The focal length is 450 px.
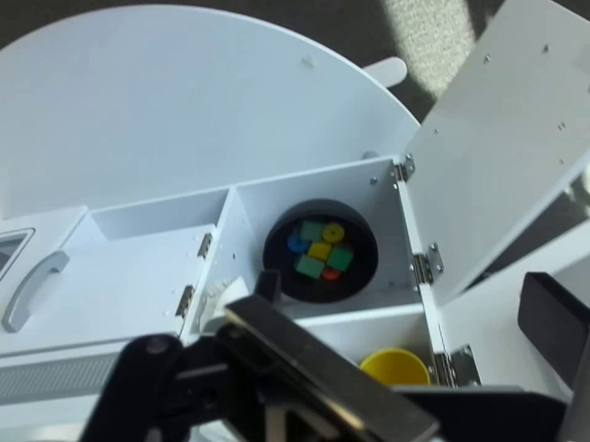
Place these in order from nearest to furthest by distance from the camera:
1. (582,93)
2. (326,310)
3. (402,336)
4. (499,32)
(582,93) < (402,336) < (499,32) < (326,310)

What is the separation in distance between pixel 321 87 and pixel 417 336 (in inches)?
15.25

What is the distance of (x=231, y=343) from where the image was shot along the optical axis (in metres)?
0.106

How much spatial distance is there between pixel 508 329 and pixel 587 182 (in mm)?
1557

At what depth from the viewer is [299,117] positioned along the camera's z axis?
0.678 m

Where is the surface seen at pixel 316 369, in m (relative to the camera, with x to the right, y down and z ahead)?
(0.004, 0.029, 0.088)

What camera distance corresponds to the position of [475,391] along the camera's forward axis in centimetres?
9.3

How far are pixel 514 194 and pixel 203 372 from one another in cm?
33.9

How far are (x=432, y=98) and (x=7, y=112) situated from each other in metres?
1.139

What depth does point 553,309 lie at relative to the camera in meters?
0.137

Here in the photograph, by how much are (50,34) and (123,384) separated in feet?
2.255

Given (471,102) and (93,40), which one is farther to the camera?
(93,40)

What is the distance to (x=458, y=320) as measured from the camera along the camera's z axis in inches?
15.40

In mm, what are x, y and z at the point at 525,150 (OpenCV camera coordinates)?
(196, -60, 375)

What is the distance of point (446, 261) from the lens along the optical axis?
0.431 meters

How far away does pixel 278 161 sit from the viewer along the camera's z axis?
72.2 centimetres

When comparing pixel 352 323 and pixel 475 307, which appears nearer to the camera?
pixel 475 307

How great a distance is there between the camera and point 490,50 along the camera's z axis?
498 millimetres

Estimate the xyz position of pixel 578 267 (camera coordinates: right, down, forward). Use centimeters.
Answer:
(19.8, 3.3, 30.6)

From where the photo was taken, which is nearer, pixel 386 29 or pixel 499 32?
pixel 499 32

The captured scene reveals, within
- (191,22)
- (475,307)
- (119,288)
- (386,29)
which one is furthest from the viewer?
(386,29)

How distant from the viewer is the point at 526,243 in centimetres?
173.8

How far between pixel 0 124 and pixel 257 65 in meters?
0.420
